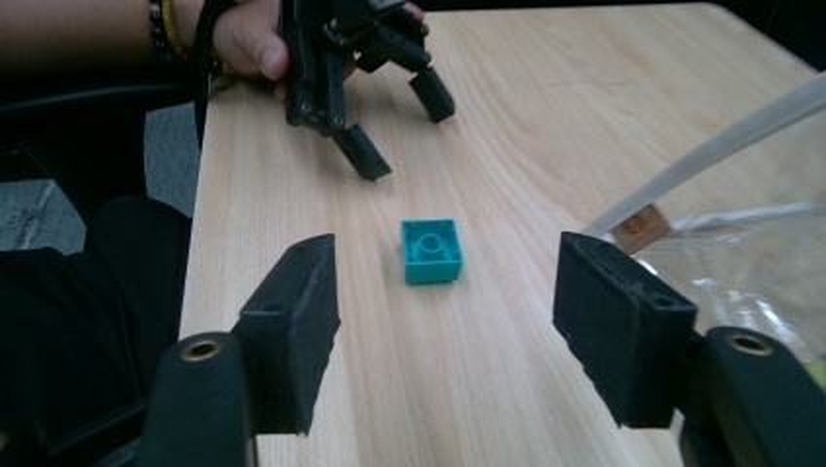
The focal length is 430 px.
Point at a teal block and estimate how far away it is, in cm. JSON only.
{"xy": [431, 250], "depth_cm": 24.8}
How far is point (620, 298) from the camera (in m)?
0.076
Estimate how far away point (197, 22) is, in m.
0.303
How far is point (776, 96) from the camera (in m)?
0.403
